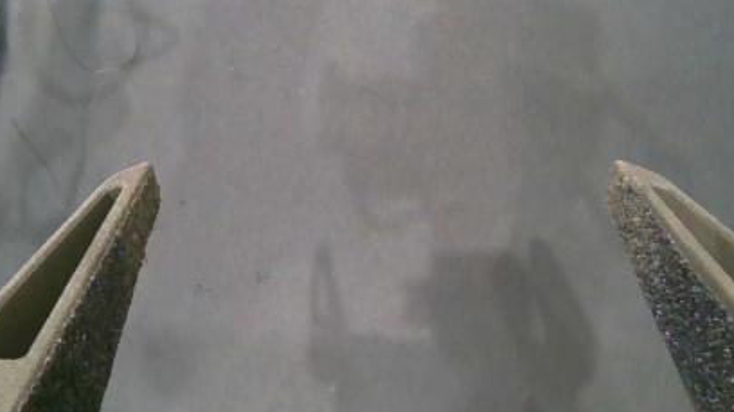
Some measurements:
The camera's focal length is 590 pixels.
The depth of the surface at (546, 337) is 0.268 meters.
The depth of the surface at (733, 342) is 0.086 meters.
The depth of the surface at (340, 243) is 0.283 meters.
